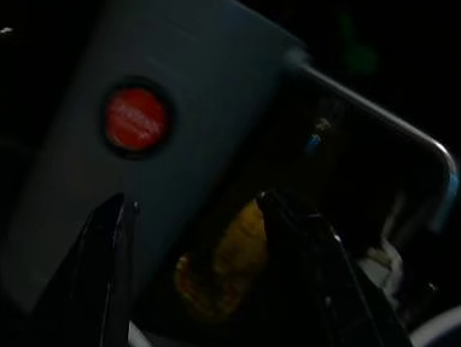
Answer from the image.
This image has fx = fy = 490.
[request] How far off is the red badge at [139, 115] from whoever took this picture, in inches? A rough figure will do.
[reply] 10 inches
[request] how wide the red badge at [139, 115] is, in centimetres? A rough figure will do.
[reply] 3 centimetres
